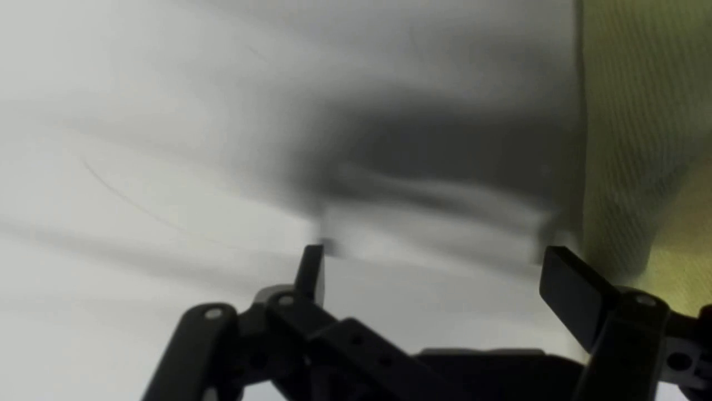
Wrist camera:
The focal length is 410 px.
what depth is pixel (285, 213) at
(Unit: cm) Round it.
16 cm or so.

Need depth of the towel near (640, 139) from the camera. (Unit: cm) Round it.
About 13 cm.

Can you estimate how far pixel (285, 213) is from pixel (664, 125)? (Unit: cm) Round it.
~13 cm

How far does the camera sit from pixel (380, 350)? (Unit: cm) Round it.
It's roughly 9 cm from the lens.

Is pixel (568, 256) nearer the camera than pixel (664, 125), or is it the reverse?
The nearer one is pixel (664, 125).

